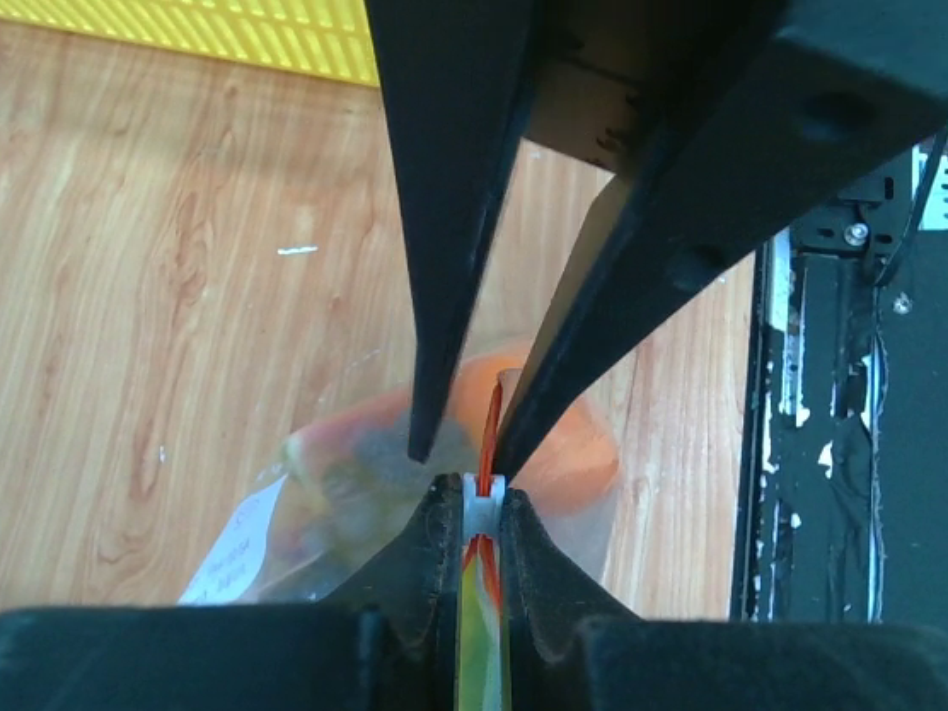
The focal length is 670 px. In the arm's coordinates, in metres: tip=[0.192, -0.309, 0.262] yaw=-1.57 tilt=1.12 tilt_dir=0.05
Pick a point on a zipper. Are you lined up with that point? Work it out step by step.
Zipper: at (486, 456)
Going straight down, the gripper lands at: (526, 547)
Offset right in the picture ≈ 0.000 m
Offset up in the picture ≈ 0.009 m
Picture right, in the arm's axes = (cos(yaw), sin(yaw)) = (cos(-1.57), sin(-1.57)) = (0.001, -1.000)
Picture up, in the arm's axes = (-sin(yaw), cos(yaw)) = (1.000, 0.001)
Move = offset right × picture right + offset up × picture up = 0.000 × (0.001, -1.000) + 0.009 × (1.000, 0.001) = (0.009, 0.000) m
Goal = tip + move = (0.192, -0.309) + (0.009, 0.000) = (0.201, -0.309) m
Distance to move = √(0.009² + 0.000²) = 0.009 m
Lined up (within 0.02 m)? 0.009 < 0.02, so yes
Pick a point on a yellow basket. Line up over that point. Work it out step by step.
Yellow basket: at (186, 24)
Going straight down, the gripper lands at: (526, 547)
Offset right in the picture ≈ -0.220 m
Offset up in the picture ≈ 0.322 m
Picture right, in the arm's axes = (cos(yaw), sin(yaw)) = (cos(-1.57), sin(-1.57)) = (0.001, -1.000)
Picture up, in the arm's axes = (-sin(yaw), cos(yaw)) = (1.000, 0.001)
Move = offset right × picture right + offset up × picture up = -0.220 × (0.001, -1.000) + 0.322 × (1.000, 0.001) = (0.322, 0.220) m
Goal = tip + move = (0.192, -0.309) + (0.322, 0.220) = (0.514, -0.089) m
Distance to move = √(0.322² + 0.220²) = 0.390 m
Already lined up (within 0.02 m)? 0.390 ≥ 0.02, so no
